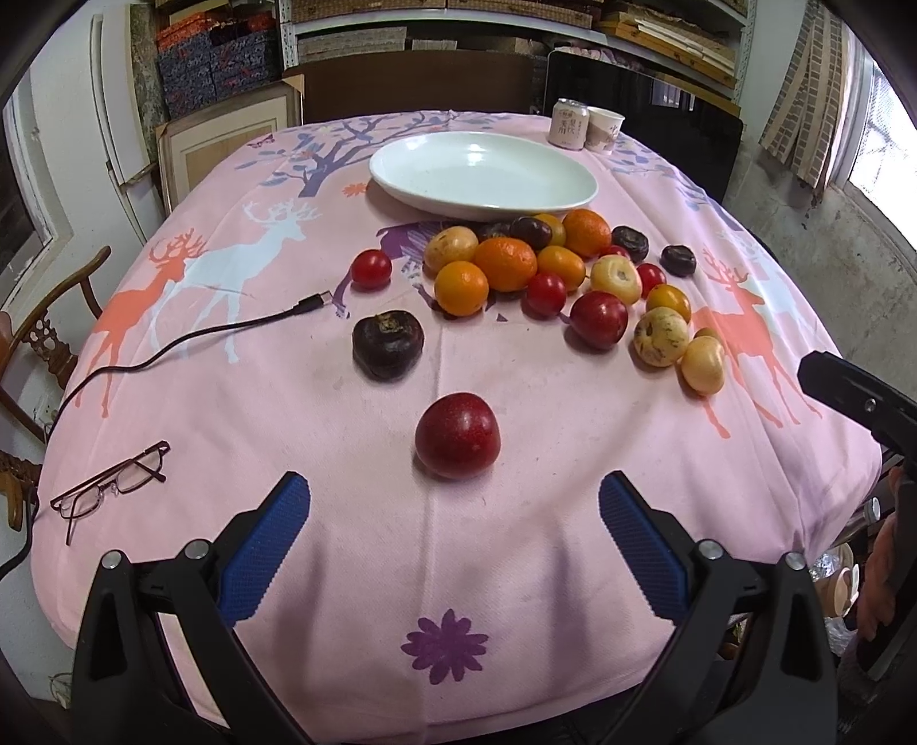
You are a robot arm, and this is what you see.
By the rule that equal-sized things look smaller with distance, which of two equal-sized objects at these positions would seem smallest, the dark fruit at (388,345) or the paper cup?
Answer: the paper cup
If the picture were mirrored horizontally, on which side of the paper cup would the lone red plum show up, left or right?
Answer: right
From the camera's view, can you rule out the paper cup being to the right of the lone red plum?
Answer: no
Which is nearer to bumping into the top border of the picture: the dark fruit at (388,345) or the paper cup?
Answer: the paper cup
